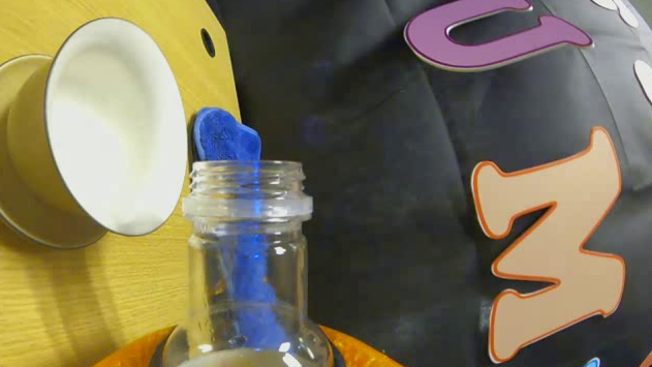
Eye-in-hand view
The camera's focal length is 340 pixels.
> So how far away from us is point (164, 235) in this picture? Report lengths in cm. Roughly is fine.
25 cm
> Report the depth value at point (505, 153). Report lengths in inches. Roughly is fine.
20 in
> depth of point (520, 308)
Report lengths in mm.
445 mm
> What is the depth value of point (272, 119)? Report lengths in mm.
574 mm
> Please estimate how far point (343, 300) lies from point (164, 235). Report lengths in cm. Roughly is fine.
34 cm
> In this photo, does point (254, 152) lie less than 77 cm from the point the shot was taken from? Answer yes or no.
yes
